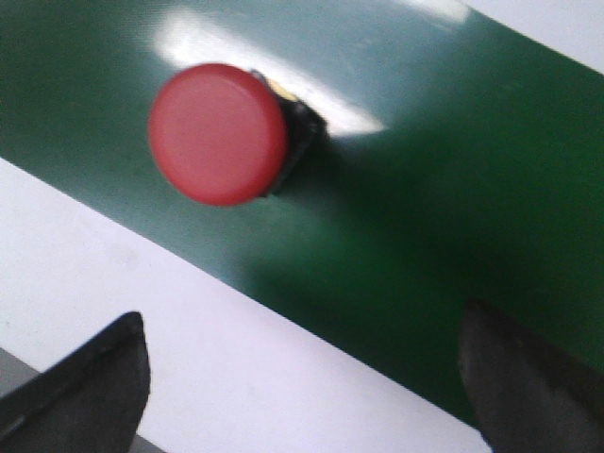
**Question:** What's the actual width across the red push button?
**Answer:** Approximately 3.6 centimeters.

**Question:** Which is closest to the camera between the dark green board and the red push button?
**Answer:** That's the red push button.

